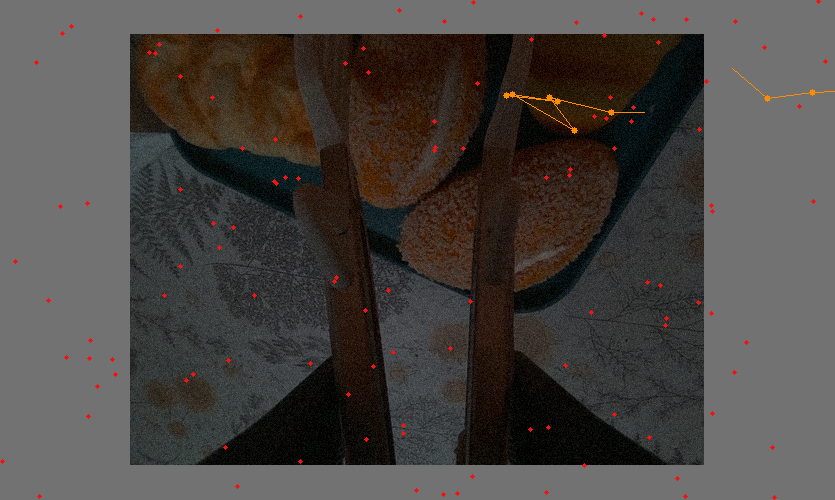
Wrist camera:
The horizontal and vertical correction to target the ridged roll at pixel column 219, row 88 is 4 inches left and 3 inches up.
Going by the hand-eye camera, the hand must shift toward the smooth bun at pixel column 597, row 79 up.
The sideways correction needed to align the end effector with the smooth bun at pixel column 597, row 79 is 3 inches right.
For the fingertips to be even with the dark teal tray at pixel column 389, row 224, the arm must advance 5 inches.
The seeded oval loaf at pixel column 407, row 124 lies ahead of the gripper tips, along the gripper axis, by 3 inches.
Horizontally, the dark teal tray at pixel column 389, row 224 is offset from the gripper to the left.
